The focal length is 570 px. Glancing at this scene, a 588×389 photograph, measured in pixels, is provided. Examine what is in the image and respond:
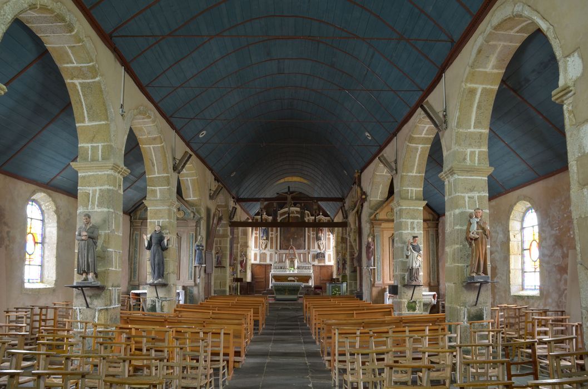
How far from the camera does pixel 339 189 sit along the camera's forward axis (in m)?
27.5

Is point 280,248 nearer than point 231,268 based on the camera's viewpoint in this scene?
No

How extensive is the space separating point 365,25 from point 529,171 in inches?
213

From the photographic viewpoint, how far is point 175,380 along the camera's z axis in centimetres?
700

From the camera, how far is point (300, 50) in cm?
1504

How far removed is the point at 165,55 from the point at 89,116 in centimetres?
261

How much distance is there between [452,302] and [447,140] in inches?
116

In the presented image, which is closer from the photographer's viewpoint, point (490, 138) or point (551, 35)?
point (551, 35)

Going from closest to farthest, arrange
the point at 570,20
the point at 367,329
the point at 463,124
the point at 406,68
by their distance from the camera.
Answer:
the point at 570,20 → the point at 367,329 → the point at 463,124 → the point at 406,68

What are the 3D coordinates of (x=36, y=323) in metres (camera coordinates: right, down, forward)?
(-6.57, 3.31, 14.60)

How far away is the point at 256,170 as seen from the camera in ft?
90.0

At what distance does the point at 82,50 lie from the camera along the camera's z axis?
9.06 metres

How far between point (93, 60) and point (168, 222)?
20.0ft

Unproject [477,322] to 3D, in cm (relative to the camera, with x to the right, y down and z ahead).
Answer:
(286, 199, 890)

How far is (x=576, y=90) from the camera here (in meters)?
6.01

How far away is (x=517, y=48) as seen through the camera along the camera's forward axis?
30.8ft

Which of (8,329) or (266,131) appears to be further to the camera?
(266,131)

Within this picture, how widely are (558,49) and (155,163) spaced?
33.8ft

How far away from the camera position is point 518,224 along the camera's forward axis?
15.2 meters

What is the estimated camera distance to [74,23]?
8.52 m

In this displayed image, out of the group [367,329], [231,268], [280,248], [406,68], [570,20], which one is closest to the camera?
[570,20]

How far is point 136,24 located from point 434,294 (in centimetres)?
1224

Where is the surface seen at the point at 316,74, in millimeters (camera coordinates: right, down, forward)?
(651, -3439, 16312)
